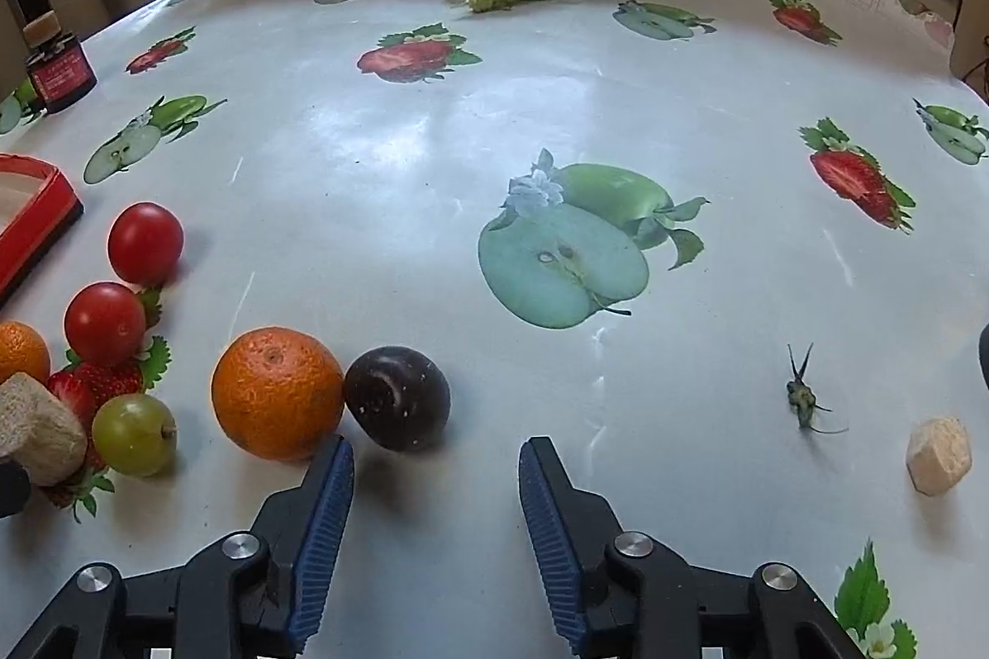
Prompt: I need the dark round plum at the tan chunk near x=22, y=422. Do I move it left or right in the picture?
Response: left

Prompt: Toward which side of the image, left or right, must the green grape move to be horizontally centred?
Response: right

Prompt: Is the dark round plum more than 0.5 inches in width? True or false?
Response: True.

